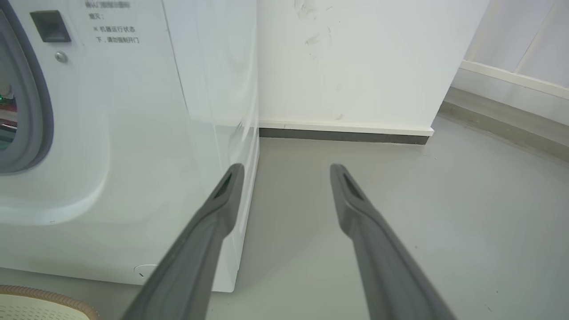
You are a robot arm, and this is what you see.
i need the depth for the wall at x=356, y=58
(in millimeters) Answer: roughly 714 millimeters
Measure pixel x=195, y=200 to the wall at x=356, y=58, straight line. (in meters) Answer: roughly 0.686 meters
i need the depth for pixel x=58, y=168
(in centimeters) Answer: roughly 25.3 centimeters
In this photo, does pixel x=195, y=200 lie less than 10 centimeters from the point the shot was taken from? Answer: no
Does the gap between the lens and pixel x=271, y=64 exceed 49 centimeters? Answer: yes
